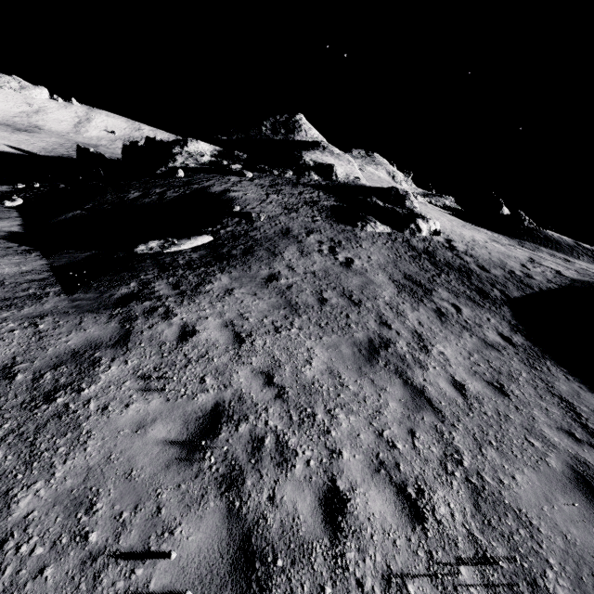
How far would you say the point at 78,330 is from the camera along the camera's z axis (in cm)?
553

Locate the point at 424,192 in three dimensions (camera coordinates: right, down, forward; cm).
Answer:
(2350, -1923, 5469)

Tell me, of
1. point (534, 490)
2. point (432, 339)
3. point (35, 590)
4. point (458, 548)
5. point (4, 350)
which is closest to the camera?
point (35, 590)

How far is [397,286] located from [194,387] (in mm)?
8618

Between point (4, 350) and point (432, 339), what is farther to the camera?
point (432, 339)

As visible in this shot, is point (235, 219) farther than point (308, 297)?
Yes

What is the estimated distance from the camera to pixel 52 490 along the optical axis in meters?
3.19

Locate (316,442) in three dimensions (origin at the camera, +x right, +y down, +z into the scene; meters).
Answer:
(0.28, 2.14, 4.37)

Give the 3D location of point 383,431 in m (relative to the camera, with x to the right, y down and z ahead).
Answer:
(1.41, 2.18, 4.83)

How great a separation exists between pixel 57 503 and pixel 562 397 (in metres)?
9.30

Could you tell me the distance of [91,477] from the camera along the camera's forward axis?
336cm

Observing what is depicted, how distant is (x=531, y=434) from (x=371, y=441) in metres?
3.25

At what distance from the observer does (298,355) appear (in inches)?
246

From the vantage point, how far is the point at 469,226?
33594 mm

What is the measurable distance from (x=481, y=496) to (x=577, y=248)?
145ft

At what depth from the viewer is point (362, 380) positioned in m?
5.91

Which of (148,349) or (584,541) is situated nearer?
(584,541)

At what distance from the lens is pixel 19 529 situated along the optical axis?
112 inches

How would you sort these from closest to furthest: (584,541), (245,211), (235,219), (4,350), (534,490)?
(584,541) < (534,490) < (4,350) < (235,219) < (245,211)

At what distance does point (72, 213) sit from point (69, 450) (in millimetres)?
14934

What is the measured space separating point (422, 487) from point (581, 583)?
5.86 feet

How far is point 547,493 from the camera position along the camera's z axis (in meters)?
4.34

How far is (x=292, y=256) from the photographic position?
11766 millimetres
